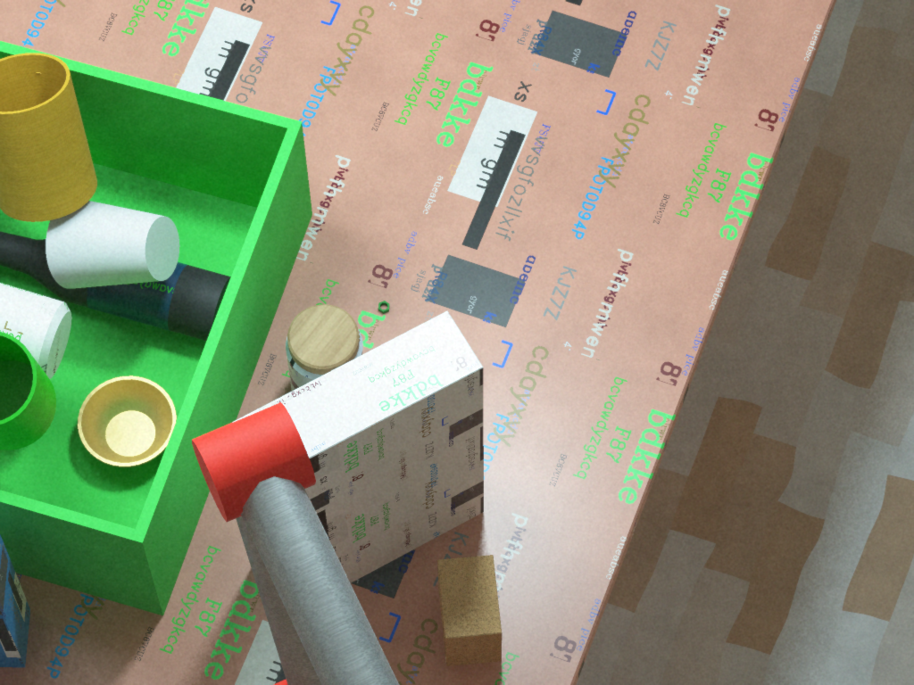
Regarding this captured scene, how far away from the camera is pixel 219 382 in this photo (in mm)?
2492

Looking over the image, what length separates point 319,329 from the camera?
2520 millimetres

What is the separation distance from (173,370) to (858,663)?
916 millimetres

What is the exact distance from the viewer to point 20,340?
8.123 feet

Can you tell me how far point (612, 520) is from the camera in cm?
256.0

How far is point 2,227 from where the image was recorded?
2682mm

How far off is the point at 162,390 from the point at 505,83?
1.446 ft

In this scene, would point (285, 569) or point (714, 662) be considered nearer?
point (285, 569)

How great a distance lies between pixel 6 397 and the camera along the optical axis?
8.104 ft

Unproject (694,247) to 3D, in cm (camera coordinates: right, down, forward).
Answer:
(21.2, -8.5, 267.0)

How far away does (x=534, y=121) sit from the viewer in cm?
272.6

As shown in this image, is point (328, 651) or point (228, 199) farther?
point (228, 199)

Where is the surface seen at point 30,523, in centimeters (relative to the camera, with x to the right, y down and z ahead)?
(-34.4, 14.6, 241.4)

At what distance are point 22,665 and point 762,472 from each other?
102.9cm

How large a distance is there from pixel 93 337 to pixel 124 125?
7.44 inches

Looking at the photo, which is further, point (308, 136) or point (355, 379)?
point (308, 136)

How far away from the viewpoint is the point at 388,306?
2643 millimetres
